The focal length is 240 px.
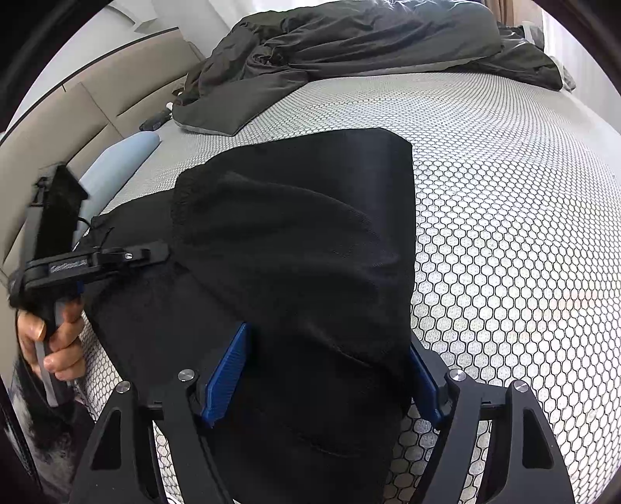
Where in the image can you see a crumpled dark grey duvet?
[349,43]

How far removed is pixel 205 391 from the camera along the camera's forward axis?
0.067 metres

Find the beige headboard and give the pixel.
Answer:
(78, 109)

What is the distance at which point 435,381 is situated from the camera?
7.0 centimetres

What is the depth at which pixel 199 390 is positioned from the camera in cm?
6.7

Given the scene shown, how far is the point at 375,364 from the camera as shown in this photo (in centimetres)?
9.9

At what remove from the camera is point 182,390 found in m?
0.064

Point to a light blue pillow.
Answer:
(120, 163)

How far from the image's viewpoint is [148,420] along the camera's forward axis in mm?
55

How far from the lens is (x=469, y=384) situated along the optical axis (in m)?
0.063

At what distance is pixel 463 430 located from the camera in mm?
45

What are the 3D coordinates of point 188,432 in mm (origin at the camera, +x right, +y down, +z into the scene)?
(-36, 47, 47)
